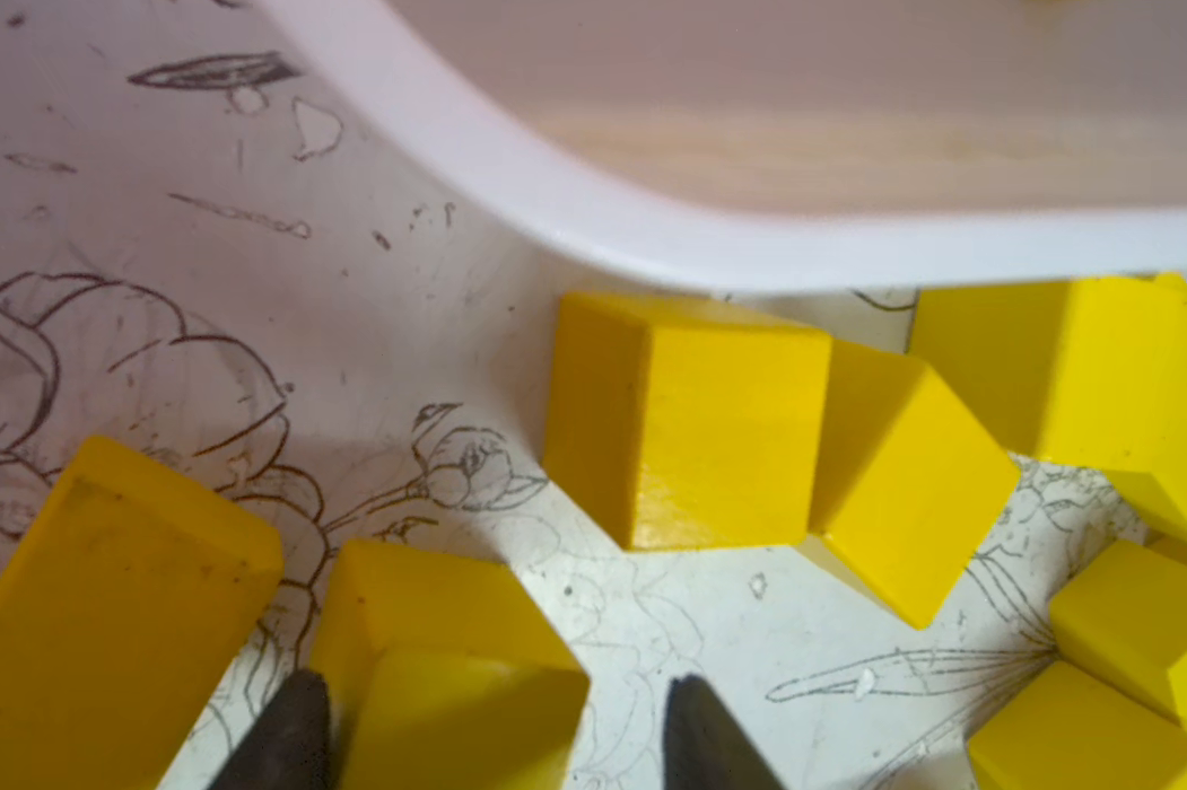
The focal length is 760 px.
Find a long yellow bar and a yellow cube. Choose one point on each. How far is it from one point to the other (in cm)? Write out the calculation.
Long yellow bar: pixel (40, 714), depth: about 9.2 cm
Yellow cube: pixel (451, 784), depth: about 9.2 cm
Gap across the image: about 5.0 cm
Depth gap = 9.2 - 9.2 = 0.0 cm
Distance = sqrt(gap across the image^2 + depth gap^2) = sqrt(5.0^2 + 0.0^2) = 5.0 cm
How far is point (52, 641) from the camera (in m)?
0.092
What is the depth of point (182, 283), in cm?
10.6
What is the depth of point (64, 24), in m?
0.098
